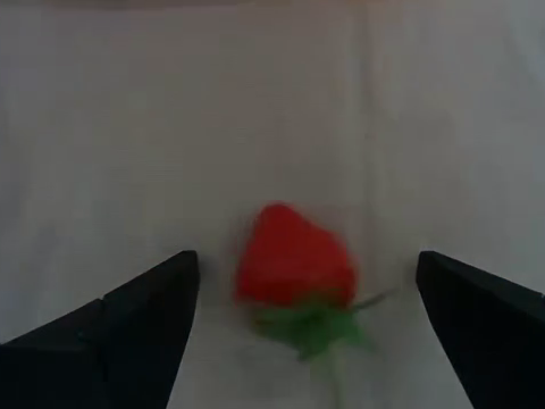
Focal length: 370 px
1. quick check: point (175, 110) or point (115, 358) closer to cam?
point (115, 358)
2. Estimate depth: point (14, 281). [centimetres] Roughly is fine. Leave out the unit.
11
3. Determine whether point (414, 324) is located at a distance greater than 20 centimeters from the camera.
no
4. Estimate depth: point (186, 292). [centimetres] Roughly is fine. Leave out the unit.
10
